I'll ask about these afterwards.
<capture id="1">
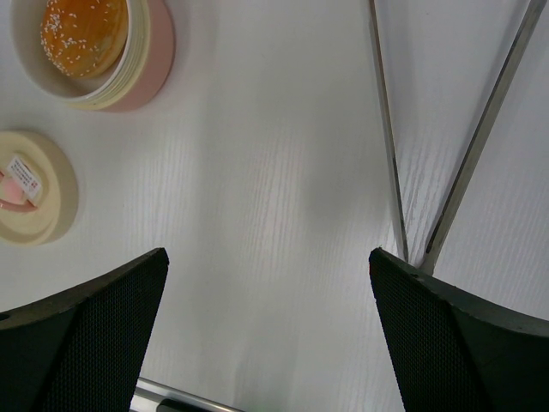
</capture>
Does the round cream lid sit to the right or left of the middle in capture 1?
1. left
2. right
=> 1
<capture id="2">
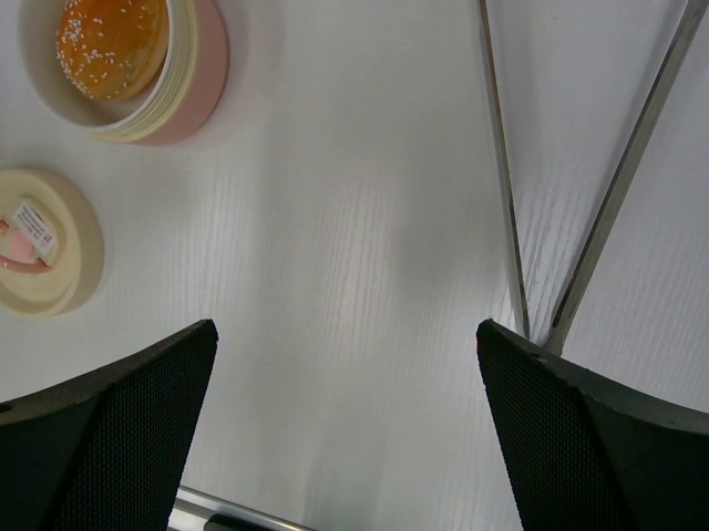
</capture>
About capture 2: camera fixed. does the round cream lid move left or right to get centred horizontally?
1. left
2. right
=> 2
